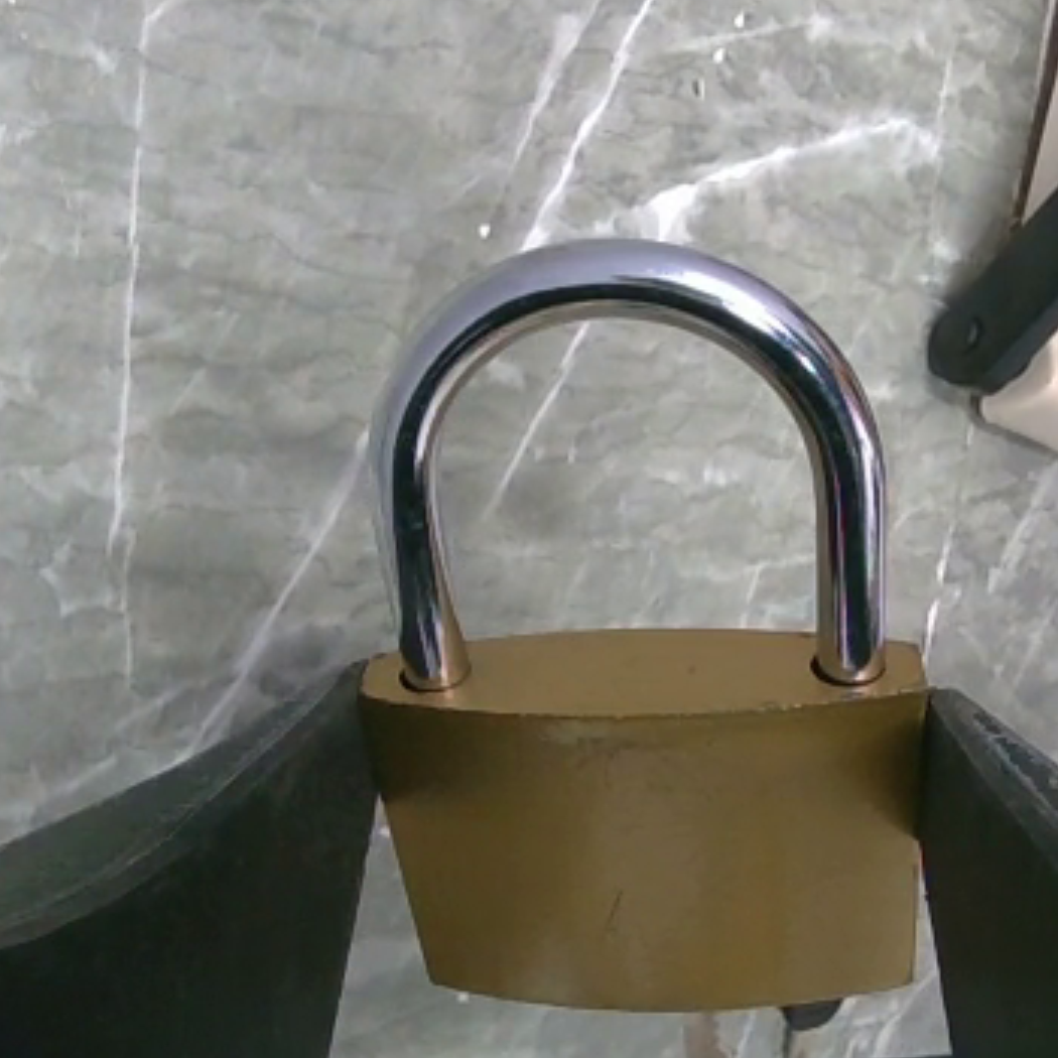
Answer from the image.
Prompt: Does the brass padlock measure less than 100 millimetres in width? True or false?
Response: True

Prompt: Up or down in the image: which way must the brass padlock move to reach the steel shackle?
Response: Up

